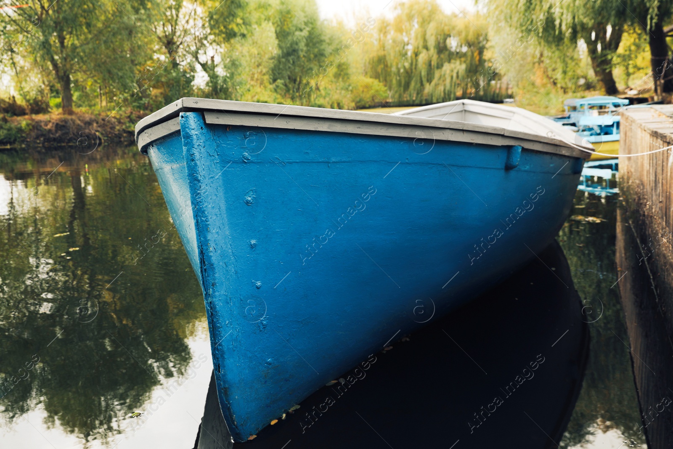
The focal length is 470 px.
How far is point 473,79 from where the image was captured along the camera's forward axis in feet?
80.2

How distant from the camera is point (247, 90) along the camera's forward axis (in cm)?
2683

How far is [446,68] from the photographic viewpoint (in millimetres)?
24266

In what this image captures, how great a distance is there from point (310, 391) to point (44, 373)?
70.7 inches

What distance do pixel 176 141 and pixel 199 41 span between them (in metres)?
27.8

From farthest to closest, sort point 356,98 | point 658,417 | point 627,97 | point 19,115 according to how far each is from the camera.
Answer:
point 356,98 → point 19,115 → point 627,97 → point 658,417

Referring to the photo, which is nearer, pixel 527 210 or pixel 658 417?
pixel 658 417

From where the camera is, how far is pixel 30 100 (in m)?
23.7

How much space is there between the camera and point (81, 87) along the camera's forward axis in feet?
81.4

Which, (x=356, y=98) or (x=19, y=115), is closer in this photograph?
(x=19, y=115)

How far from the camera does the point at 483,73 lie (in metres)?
25.0

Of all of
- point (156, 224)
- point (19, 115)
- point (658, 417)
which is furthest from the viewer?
point (19, 115)

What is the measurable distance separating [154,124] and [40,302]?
2.69 metres

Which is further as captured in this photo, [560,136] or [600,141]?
[600,141]

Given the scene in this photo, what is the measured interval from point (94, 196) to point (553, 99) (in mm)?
21809

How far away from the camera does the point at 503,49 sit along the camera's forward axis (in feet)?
63.1

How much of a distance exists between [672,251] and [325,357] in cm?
261

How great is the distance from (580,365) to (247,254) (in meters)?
2.34

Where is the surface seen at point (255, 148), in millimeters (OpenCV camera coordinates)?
(-373, -348, 2178)

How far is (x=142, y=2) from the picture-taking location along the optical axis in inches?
885

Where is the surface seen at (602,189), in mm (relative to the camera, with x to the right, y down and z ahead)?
(5135, -682, 9133)

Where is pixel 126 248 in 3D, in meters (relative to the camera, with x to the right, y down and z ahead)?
(-2.62, 0.30, 5.90)

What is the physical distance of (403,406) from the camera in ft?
8.88
